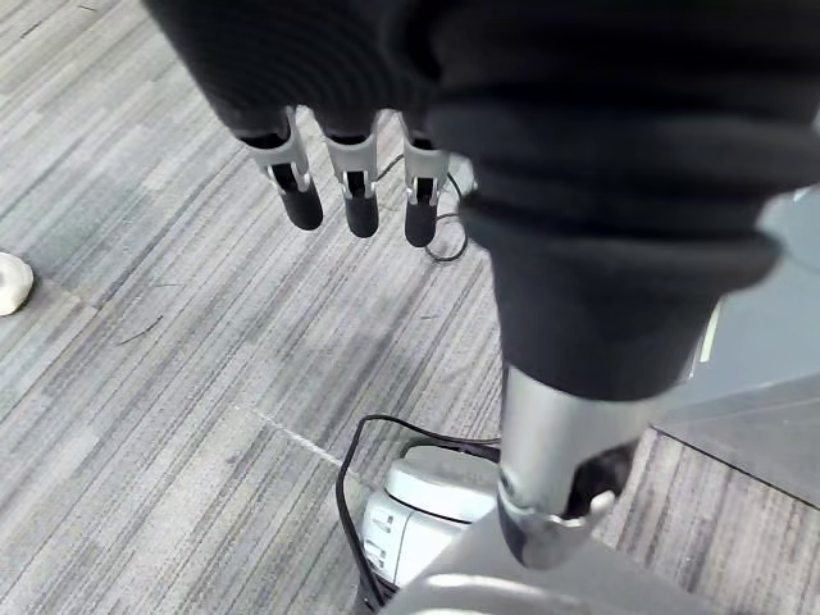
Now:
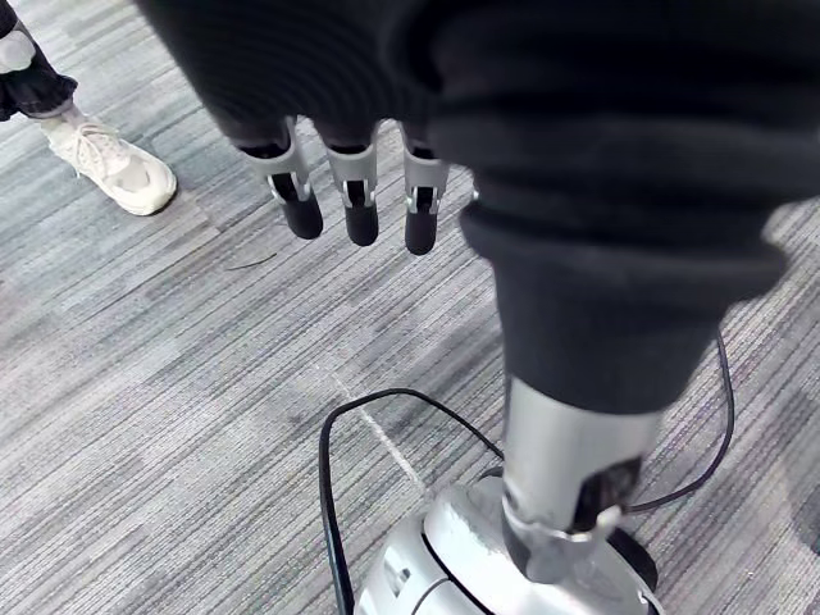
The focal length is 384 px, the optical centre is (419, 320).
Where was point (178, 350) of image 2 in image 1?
[95, 435]
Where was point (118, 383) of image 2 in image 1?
[46, 485]
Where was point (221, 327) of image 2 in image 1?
[131, 401]
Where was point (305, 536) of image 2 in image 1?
[271, 552]
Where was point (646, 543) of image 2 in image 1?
hidden
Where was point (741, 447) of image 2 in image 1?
hidden
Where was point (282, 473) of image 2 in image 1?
[234, 509]
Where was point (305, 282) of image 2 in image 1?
[200, 335]
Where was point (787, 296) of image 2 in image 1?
hidden
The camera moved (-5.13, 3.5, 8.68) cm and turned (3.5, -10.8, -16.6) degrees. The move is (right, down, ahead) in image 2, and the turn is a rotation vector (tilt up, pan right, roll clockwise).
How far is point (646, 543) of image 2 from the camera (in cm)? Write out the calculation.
Match in image 1: hidden, so can't triangulate
Estimated depth ≈ 38.9 cm
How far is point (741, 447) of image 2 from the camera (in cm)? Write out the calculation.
Match in image 1: hidden, so can't triangulate
Estimated depth ≈ 41.7 cm
